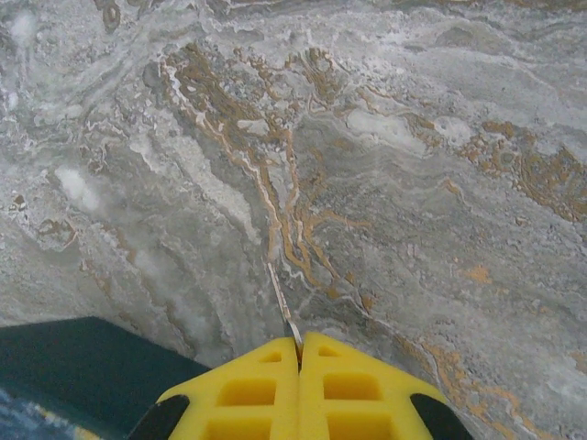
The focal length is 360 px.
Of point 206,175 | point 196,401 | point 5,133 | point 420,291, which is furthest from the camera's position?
point 5,133

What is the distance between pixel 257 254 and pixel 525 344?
4.62 inches

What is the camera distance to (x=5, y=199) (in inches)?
7.46

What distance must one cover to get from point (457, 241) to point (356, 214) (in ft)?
0.15

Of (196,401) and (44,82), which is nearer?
(196,401)

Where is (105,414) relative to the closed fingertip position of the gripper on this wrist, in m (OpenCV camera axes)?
(-0.051, 0.016, 0.001)

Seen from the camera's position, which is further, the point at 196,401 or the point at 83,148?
the point at 83,148

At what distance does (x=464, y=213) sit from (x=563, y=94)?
7.1 cm

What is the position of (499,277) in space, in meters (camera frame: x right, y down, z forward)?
(0.086, 0.024, 0.149)

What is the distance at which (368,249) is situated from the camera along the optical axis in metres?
0.16

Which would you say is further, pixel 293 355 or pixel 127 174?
pixel 127 174

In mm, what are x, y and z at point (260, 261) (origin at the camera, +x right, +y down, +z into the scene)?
(-15, 19, 164)

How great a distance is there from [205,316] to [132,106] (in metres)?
0.12

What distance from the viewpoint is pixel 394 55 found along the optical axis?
0.570 feet

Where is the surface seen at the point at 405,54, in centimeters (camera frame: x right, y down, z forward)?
(5.4, -8.1, 17.3)

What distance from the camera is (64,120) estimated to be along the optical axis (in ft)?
0.64

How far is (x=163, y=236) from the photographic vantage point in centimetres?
17.3

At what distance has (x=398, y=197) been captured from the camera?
0.16 meters

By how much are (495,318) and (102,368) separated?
5.92 inches

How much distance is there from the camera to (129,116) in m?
0.19

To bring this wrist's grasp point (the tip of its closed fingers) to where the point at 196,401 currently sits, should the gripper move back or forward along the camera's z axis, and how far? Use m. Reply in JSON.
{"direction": "back", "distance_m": 0.031}

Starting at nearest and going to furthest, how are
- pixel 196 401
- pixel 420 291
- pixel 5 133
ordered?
pixel 196 401 < pixel 420 291 < pixel 5 133

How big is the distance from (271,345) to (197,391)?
23mm

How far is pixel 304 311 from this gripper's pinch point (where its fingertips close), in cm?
6.4

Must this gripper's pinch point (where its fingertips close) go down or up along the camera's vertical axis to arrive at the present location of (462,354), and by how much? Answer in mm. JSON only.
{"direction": "down", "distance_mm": 19}

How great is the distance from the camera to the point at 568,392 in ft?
0.45

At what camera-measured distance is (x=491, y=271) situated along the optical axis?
0.491 ft
